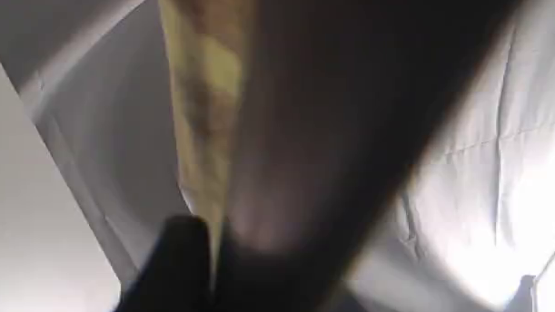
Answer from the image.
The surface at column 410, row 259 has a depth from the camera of 2.4 m.
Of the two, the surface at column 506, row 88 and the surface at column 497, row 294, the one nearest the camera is the surface at column 506, row 88.
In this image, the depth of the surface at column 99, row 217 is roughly 1.8 m.
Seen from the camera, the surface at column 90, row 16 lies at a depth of 1.4 m.
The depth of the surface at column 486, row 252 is 2.5 m.
